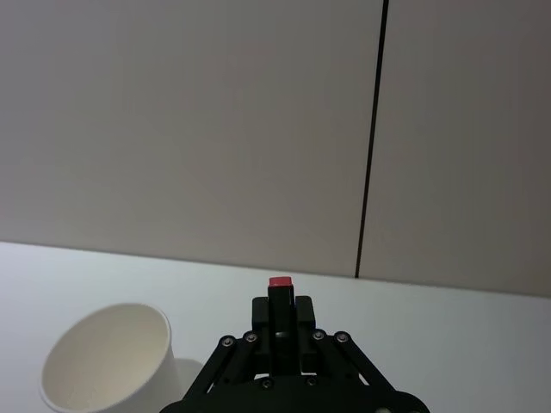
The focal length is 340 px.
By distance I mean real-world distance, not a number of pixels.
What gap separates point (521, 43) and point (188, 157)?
310mm

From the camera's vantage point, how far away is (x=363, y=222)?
37.1cm

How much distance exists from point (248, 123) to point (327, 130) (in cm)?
7.7

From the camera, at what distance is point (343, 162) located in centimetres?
33.4

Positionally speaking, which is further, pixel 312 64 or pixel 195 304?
pixel 195 304

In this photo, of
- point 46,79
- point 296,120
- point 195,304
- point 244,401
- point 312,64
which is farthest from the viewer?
point 195,304

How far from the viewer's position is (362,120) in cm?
30.5

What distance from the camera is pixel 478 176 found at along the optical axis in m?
0.311

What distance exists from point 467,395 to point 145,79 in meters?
0.426

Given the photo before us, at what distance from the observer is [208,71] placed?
31.1 cm

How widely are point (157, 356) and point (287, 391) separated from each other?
0.223 meters

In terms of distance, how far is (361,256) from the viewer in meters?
0.401

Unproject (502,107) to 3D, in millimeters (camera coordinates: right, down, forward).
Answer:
(186, -81, 273)

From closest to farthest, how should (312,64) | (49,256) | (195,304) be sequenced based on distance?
1. (312,64)
2. (195,304)
3. (49,256)

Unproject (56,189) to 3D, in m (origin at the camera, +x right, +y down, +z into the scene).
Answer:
(-0.290, -0.023, 0.448)

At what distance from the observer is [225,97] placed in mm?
322

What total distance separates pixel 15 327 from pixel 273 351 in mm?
419

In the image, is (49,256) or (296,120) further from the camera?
(49,256)

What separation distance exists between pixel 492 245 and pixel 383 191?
130 mm

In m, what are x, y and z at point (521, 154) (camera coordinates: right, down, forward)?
(0.214, -0.046, 0.291)

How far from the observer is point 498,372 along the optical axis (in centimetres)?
32.3

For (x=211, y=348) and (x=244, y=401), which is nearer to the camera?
(x=244, y=401)

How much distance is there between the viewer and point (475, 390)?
312 mm
